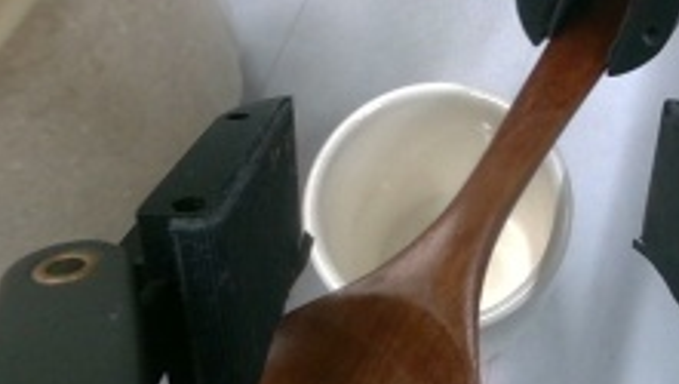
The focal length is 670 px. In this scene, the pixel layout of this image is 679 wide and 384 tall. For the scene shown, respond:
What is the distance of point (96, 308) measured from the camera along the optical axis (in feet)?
0.23

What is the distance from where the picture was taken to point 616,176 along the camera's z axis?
8.49 inches

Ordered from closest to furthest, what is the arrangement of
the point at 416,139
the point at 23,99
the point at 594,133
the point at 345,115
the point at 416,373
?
the point at 416,373
the point at 23,99
the point at 416,139
the point at 594,133
the point at 345,115

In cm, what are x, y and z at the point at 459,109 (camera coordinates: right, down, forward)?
(3.0, -2.1, 16.6)

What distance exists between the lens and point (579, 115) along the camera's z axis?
22.7 cm

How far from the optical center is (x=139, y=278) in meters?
0.08

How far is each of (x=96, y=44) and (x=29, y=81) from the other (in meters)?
0.02

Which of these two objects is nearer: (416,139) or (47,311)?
(47,311)

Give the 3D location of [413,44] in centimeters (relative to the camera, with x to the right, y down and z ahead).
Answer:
(2.9, -5.6, 25.3)

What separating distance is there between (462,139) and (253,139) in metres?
0.09

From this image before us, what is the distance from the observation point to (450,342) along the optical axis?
0.314ft

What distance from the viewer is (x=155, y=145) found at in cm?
18.8

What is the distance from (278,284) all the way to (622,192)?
0.15 metres

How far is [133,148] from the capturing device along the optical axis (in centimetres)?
18.1

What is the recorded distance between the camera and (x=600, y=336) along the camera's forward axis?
0.654 ft

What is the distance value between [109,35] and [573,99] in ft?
0.34

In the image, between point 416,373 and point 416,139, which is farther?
point 416,139

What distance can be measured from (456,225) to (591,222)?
11.9 centimetres

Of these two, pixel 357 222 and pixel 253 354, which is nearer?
pixel 253 354

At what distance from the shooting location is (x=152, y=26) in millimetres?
173

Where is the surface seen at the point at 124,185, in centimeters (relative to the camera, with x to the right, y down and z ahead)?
(-5.6, -0.1, 18.6)

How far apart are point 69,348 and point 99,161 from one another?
0.11 m

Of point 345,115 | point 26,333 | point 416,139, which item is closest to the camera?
point 26,333
